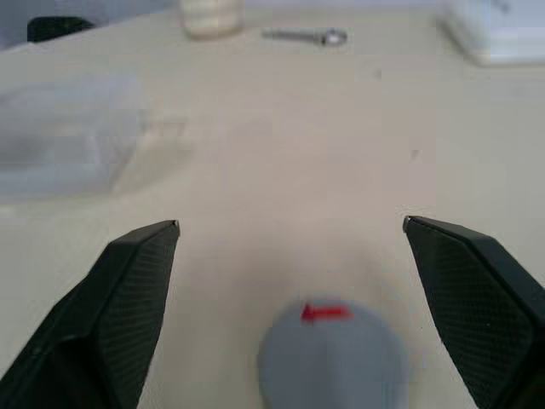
The camera is separated from the point at (78,286) by 0.063 meters.
The range offset of the point at (387,342) beyond the point at (167,273) is 0.035 meters.
Checking the point at (245,319) against the point at (450,265), the one with less depth is the point at (450,265).
